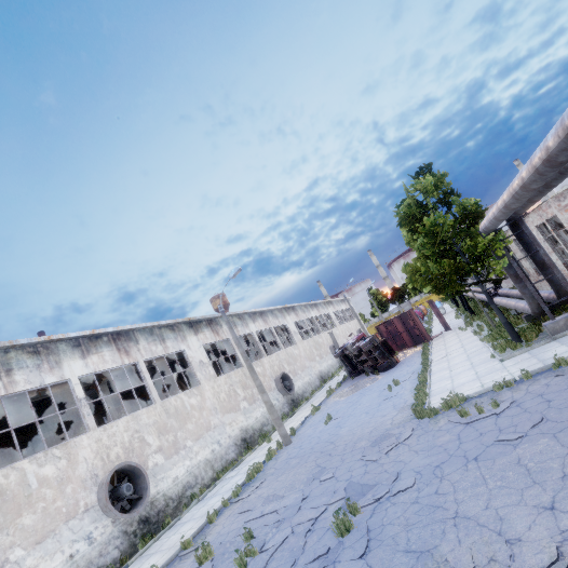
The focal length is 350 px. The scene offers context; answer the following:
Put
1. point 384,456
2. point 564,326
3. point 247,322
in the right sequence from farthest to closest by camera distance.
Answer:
point 247,322
point 564,326
point 384,456

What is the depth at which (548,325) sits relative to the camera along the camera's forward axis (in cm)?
1416

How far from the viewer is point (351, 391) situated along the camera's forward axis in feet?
83.9

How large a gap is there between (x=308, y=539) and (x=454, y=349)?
55.6 ft

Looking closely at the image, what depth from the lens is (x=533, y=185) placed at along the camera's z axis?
8018 mm

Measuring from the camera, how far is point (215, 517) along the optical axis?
12.8 metres

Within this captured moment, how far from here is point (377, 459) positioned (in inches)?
430

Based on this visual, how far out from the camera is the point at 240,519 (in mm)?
11611

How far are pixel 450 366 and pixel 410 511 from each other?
39.2ft

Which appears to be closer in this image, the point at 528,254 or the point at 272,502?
the point at 272,502

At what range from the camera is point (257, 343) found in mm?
31704

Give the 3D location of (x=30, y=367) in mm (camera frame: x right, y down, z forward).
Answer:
(-10916, 3645, 14121)

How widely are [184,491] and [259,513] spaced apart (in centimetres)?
787

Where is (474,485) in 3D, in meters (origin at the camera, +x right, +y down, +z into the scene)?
(3.93, 4.21, 7.21)

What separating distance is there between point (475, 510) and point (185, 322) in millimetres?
20822

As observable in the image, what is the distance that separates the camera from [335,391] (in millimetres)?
29562

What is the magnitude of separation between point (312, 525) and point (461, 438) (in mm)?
4650

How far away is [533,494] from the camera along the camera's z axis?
242 inches

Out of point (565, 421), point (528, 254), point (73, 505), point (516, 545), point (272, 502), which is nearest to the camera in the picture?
point (516, 545)

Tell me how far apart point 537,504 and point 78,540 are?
1484cm

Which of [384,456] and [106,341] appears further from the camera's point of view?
[106,341]

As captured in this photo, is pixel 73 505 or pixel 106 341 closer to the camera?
pixel 73 505

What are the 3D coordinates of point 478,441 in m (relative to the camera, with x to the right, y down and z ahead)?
(4.97, 4.06, 8.96)
